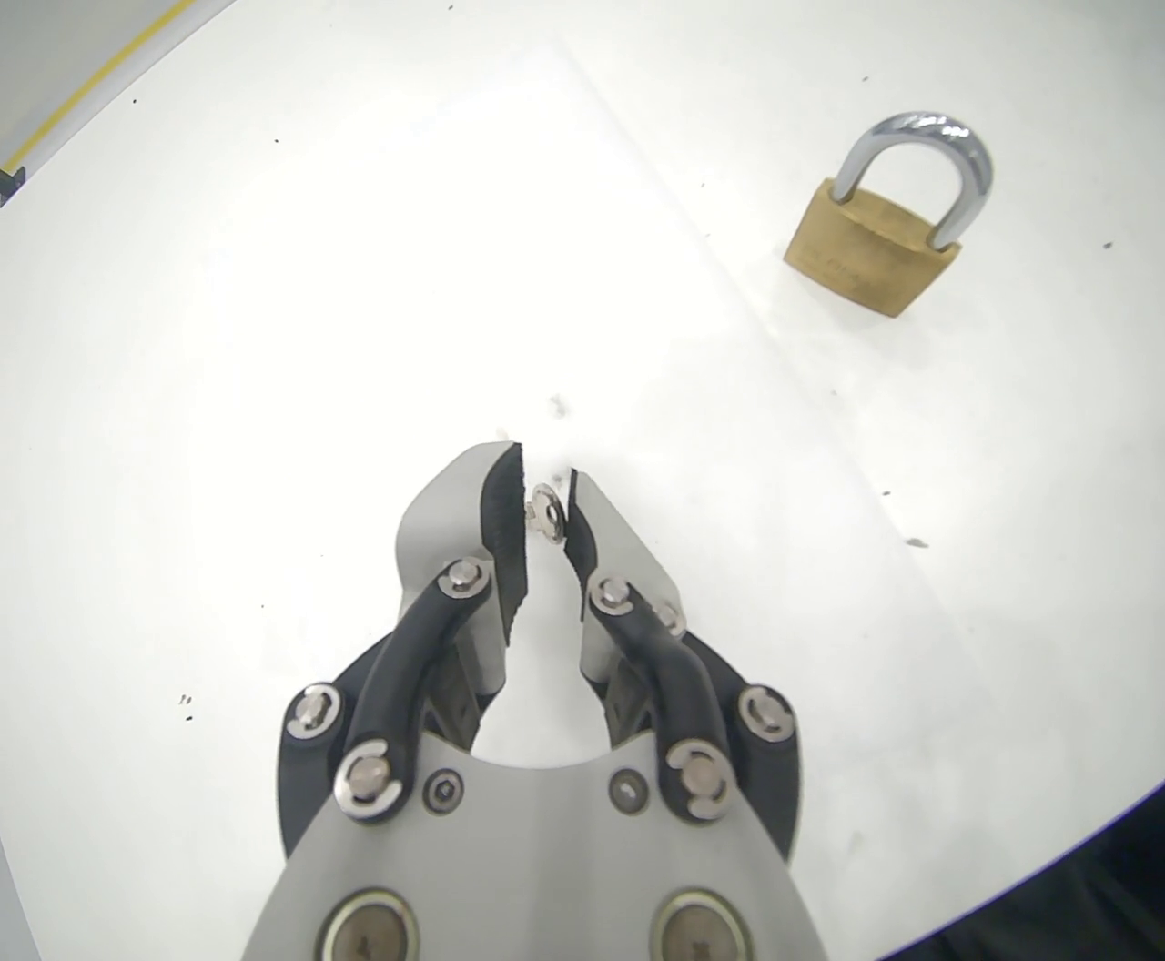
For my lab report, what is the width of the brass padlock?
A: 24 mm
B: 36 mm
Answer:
B
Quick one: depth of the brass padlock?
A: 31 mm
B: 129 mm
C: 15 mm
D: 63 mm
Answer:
B
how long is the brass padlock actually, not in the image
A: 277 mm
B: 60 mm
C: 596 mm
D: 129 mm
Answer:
B
